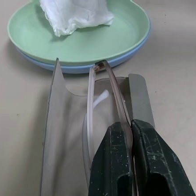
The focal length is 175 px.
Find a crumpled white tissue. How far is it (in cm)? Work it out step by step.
Pixel: (75, 15)
Edge pixels: (46, 18), (113, 18)
Size in pixels = 113 − 46 = 67 px
True size ≈ 9.6 cm
Depth = focal length × true size / size in pixels = 175 × 9.6 / 67 = 25.1 cm
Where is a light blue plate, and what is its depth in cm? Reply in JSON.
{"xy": [78, 67], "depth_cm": 18.6}
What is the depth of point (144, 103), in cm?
16.1
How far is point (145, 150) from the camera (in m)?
0.07
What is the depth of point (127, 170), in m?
0.06
